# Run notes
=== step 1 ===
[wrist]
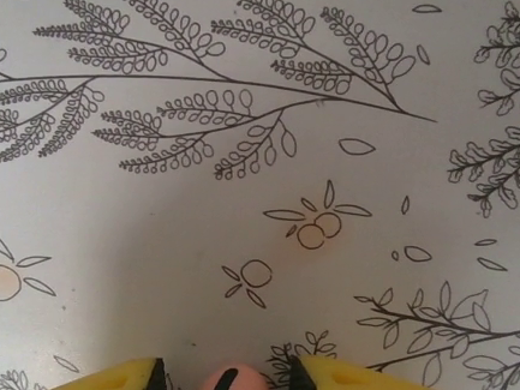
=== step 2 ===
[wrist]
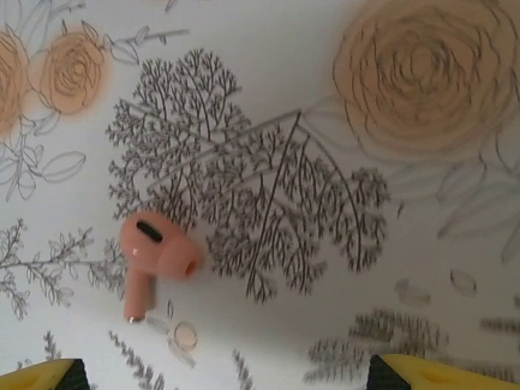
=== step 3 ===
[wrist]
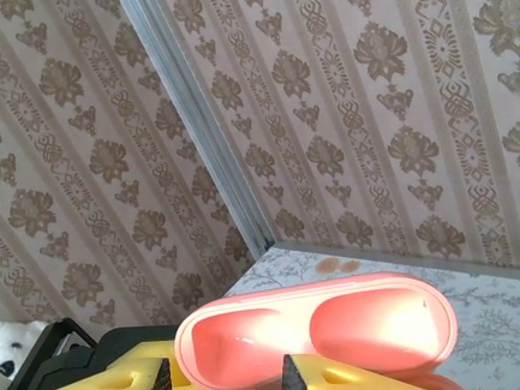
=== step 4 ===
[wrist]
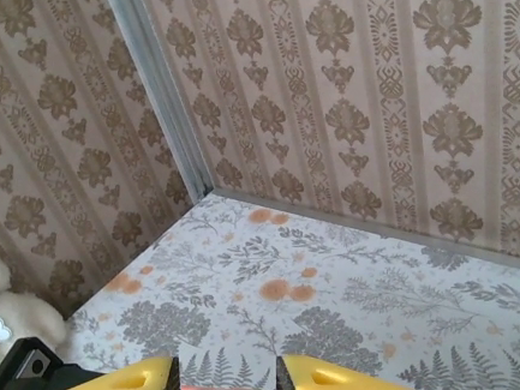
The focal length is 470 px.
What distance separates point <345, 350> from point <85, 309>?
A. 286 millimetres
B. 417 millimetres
B
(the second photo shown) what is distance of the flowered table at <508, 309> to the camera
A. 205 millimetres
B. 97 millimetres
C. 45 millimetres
B
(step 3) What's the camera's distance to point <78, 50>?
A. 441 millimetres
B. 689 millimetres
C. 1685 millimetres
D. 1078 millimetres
B
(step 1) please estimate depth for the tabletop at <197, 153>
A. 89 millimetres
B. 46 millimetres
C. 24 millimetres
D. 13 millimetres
A
